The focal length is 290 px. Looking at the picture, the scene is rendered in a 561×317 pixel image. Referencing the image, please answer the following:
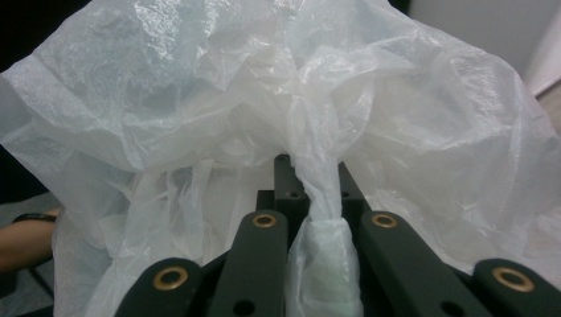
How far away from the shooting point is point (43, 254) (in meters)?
0.51
